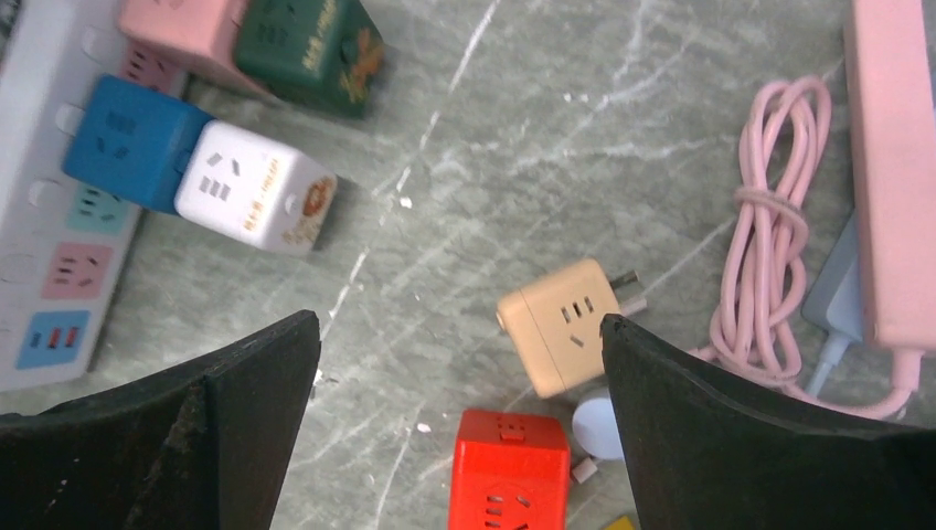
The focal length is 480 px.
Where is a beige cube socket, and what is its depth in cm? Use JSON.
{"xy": [551, 314], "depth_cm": 24.3}
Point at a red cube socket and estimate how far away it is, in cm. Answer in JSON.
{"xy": [511, 446], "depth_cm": 24.0}
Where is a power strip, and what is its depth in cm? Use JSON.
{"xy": [66, 223], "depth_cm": 26.6}
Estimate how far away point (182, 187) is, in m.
0.25
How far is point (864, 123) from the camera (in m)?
0.24
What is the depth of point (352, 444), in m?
0.30
